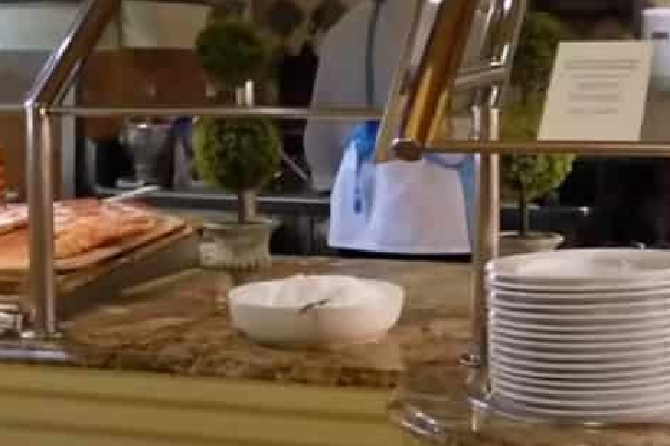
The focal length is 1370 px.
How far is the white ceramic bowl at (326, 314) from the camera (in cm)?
194.4
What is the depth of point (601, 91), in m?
1.760
